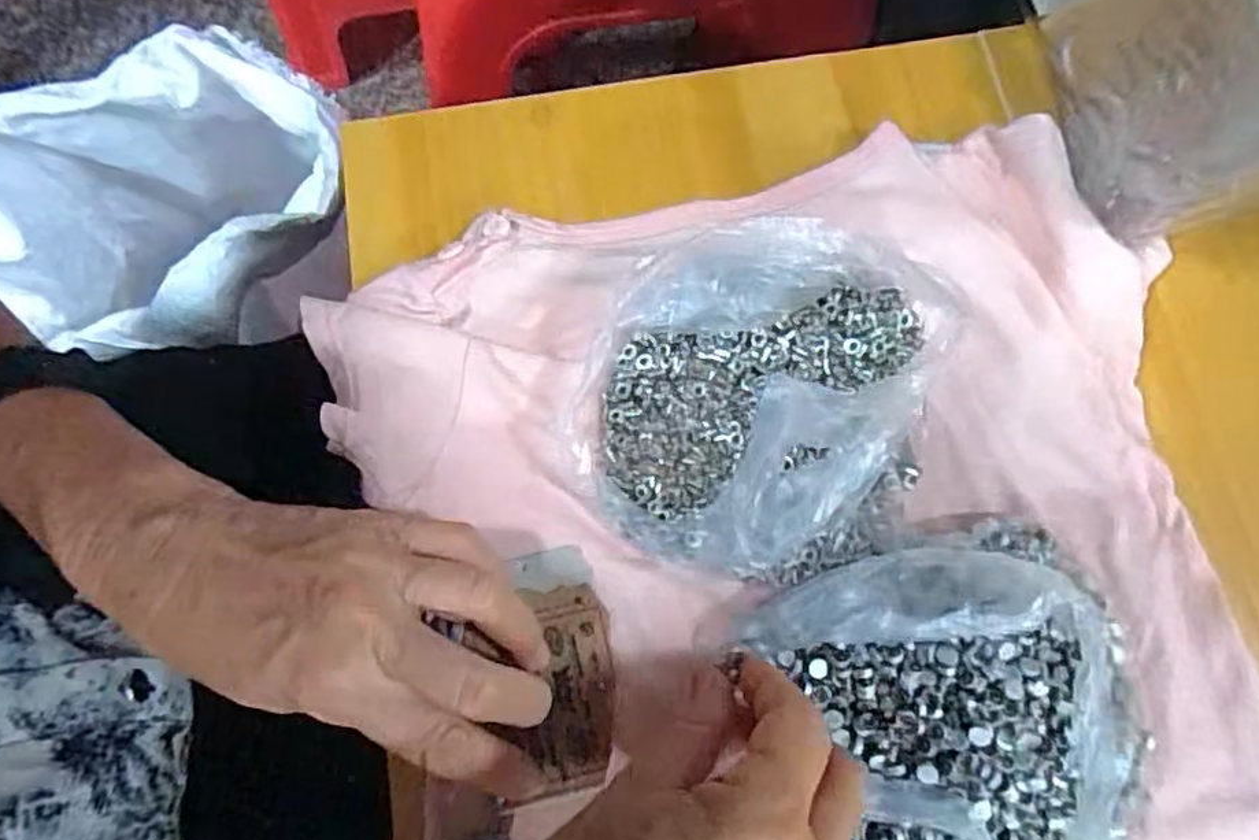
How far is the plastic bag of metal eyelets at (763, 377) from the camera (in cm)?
29.4
